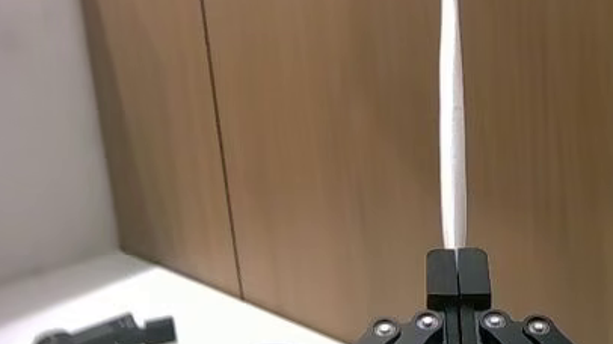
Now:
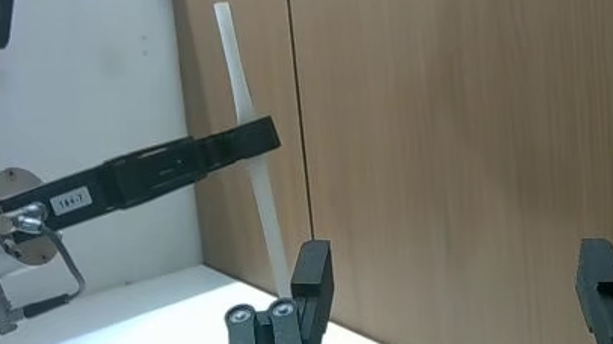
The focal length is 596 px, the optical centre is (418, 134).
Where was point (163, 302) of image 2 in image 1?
[77, 292]
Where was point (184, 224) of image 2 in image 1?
[99, 209]
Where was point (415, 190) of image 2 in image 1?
[331, 175]
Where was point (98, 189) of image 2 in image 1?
moved
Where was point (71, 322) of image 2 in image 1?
out of view
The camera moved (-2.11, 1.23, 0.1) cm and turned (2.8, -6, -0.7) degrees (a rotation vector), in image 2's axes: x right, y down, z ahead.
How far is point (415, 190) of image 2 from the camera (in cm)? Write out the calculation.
Same point in image 1: (331, 175)
Lens distortion: small
Corrected for the turn = (331, 175) rotated by (-2.8, 6, 0.7) degrees = (393, 203)
Shift in x = 393 - 415 = -22 px
Pixels from centre = 393 - 418 = -25 px
Depth = (focal length * move right - pixels from centre * move ahead) / shift = (596 * (-2.11) - (-25) * 0.1) / (-22) = (-1257.56 - (-2.5)) / (-22) = -1255.06 / (-22) = 57.0 cm
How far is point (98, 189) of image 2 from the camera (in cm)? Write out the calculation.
Same point in image 1: it moved, so can't triangulate
Depth: about 30.1 cm
